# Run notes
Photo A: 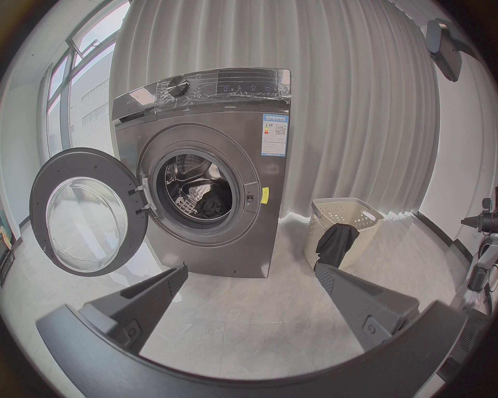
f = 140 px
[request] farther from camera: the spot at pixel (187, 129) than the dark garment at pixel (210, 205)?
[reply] no
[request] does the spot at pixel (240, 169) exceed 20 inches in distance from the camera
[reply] no
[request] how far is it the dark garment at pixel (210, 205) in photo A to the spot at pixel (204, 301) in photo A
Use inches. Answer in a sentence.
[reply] The distance from the dark garment at pixel (210, 205) in photo A to the spot at pixel (204, 301) in photo A is 17.9 inches.
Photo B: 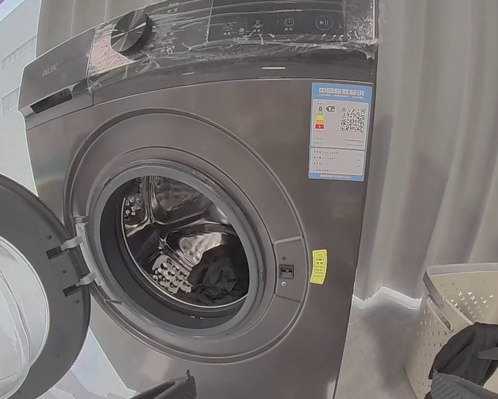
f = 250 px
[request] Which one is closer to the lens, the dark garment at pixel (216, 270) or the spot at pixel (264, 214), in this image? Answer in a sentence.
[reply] Looking at the dark garment at pixel (216, 270) and the spot at pixel (264, 214), the camera sits closer to the spot at pixel (264, 214).
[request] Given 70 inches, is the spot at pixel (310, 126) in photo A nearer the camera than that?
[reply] yes
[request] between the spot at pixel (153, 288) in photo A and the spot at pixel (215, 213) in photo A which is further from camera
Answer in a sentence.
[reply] From the camera's viewpoint, the farther of the spot at pixel (153, 288) in photo A and the spot at pixel (215, 213) in photo A is the spot at pixel (215, 213) in photo A.
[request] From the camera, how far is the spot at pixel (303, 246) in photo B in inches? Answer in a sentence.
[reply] The spot at pixel (303, 246) in photo B has a depth from the camera of 12.7 inches.
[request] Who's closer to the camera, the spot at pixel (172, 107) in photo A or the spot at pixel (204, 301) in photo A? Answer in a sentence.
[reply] Of the spot at pixel (172, 107) in photo A and the spot at pixel (204, 301) in photo A, nearest the camera position is the spot at pixel (172, 107) in photo A.
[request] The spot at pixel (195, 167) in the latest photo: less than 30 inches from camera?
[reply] yes
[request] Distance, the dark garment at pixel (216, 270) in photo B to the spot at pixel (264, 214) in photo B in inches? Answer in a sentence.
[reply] The real-world distance between the dark garment at pixel (216, 270) in photo B and the spot at pixel (264, 214) in photo B is approximately 10.9 inches.
